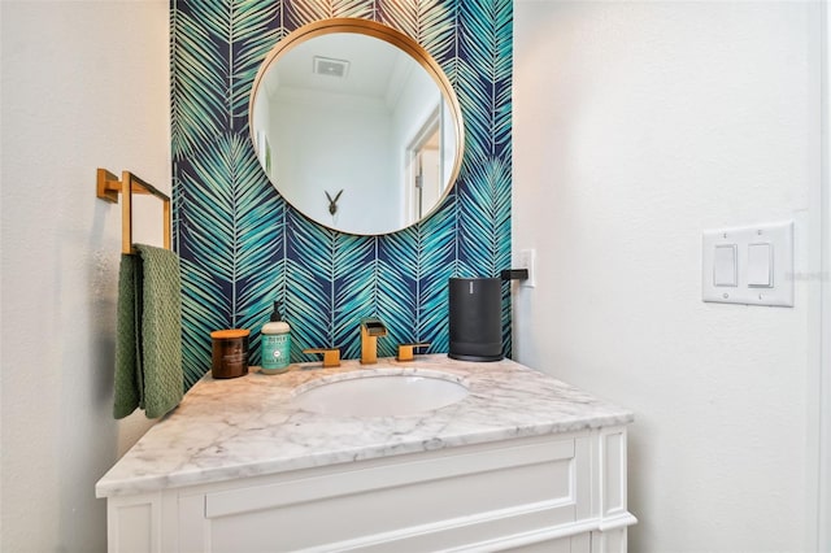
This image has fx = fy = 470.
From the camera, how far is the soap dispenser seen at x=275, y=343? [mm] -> 1023 mm
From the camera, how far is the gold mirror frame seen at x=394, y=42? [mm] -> 1225 mm
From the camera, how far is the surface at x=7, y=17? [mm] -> 560 mm
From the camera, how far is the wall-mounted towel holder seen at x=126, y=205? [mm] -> 726 mm
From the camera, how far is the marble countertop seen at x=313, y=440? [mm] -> 674 mm
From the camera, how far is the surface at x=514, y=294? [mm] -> 1302 mm
